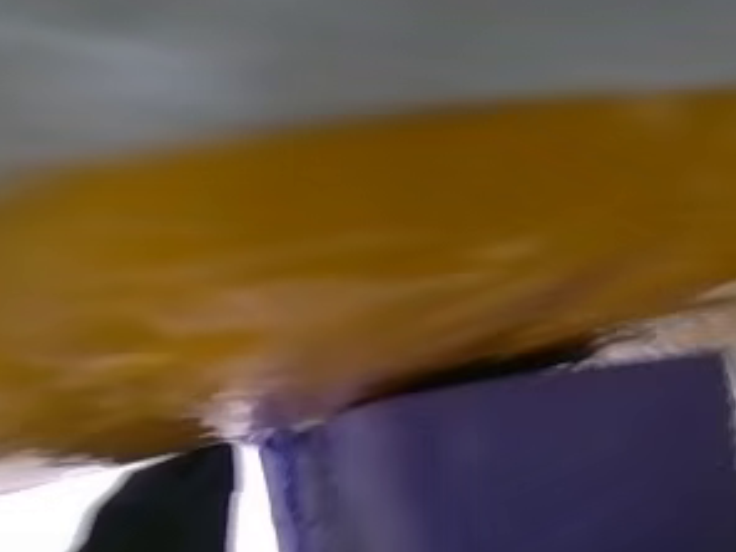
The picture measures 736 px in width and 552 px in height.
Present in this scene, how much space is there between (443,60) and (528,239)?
1.9 centimetres

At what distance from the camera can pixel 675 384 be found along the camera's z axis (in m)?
0.070

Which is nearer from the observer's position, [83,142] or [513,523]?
[83,142]

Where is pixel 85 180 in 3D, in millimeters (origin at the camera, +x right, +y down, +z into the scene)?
(-12, -4, 44)

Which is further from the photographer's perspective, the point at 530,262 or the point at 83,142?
the point at 530,262

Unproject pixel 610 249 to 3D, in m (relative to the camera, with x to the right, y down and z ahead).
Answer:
(0.015, -0.002, 0.064)

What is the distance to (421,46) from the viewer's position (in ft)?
0.134

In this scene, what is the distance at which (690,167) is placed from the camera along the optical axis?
53 mm

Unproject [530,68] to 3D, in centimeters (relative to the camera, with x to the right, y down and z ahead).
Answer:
(0.7, -0.9, 4.3)

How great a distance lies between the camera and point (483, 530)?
0.219 ft

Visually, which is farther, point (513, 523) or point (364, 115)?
point (513, 523)

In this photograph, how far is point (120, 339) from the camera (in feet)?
0.203

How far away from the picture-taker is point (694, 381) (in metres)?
0.070

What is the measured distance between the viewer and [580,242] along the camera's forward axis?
0.062 meters

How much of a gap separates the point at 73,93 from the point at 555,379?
0.041 metres

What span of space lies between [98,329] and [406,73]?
2.8 centimetres

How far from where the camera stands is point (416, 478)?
69 mm

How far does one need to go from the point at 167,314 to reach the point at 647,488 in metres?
0.035

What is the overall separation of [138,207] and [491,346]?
1.28 inches

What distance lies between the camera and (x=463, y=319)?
0.064m
